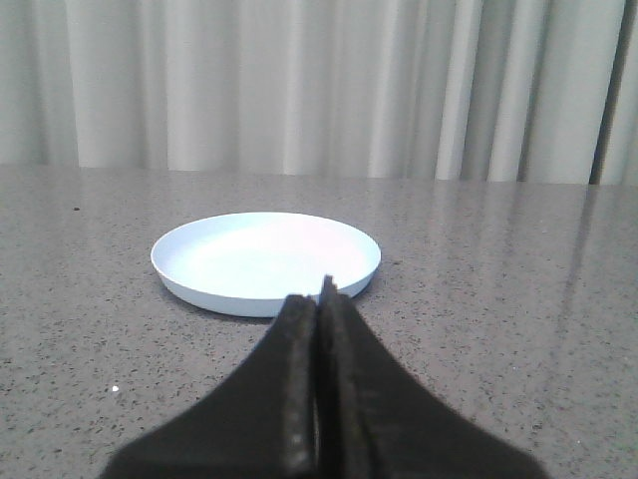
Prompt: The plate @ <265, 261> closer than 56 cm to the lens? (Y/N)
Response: Y

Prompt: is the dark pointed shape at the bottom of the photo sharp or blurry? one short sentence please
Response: it's blurry and out of focus.

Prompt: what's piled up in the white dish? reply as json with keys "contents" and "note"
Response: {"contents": null, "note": "nothing is piled up in it, the white dish looks empty"}

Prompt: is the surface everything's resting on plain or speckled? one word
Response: speckled

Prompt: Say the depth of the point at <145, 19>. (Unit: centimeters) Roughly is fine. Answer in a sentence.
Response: It's roughly 69 cm from the lens.

